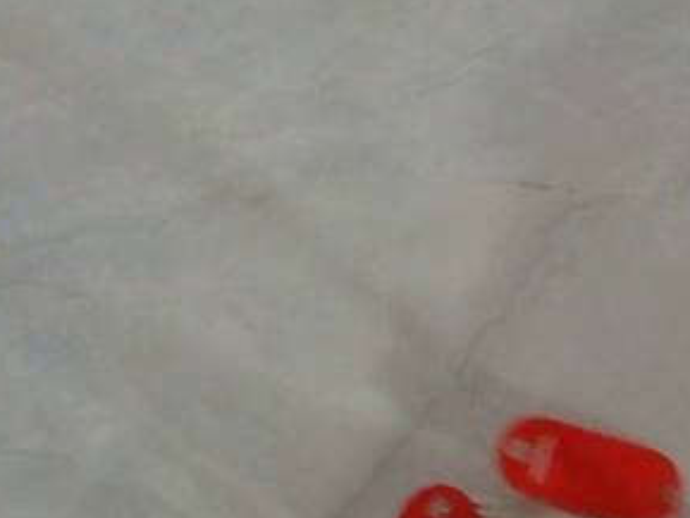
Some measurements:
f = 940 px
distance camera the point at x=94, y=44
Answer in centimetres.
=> 37.6 centimetres
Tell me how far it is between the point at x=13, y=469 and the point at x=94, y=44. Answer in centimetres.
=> 16.5 centimetres
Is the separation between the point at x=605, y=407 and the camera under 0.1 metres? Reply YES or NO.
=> NO
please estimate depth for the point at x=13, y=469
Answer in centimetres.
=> 29.3 centimetres
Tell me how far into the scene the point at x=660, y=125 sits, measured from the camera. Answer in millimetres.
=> 283 millimetres
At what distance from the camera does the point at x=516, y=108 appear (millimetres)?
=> 302 millimetres
